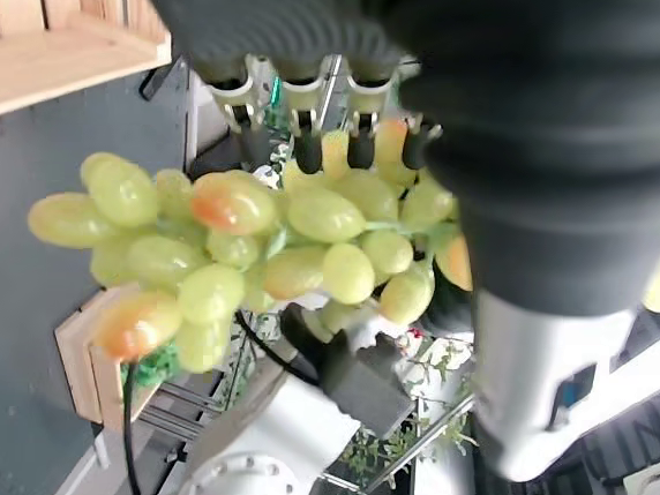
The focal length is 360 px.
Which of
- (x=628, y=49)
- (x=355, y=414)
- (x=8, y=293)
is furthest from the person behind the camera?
(x=8, y=293)

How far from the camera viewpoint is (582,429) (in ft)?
0.294

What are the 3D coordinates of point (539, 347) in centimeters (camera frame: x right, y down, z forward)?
(4.4, 2.1, 7.2)

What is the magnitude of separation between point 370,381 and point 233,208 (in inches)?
5.97

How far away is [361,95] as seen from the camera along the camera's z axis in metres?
0.130

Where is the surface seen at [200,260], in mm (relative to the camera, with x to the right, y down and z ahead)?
(-49, 5, 141)

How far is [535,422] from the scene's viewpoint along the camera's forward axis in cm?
8.9

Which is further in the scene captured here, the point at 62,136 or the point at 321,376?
the point at 62,136

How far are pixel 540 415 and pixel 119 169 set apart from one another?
0.154 m

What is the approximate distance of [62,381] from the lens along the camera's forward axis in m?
0.648

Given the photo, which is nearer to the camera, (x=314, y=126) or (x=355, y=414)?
(x=314, y=126)

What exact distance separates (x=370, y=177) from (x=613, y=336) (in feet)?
0.369

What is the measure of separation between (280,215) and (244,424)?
0.175m

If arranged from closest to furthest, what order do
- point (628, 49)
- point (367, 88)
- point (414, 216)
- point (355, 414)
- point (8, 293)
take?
point (628, 49) < point (367, 88) < point (414, 216) < point (355, 414) < point (8, 293)

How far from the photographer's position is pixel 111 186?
133mm

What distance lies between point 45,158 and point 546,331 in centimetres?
58.4

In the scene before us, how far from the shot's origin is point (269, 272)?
14.1 cm

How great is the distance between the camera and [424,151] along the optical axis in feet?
0.240

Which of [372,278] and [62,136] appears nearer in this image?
[372,278]

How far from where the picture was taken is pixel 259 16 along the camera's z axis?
72 mm

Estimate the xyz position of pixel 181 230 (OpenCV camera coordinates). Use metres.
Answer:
(-0.058, -0.006, 0.147)

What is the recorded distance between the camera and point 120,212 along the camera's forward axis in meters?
0.136

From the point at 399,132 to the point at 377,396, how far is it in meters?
0.162
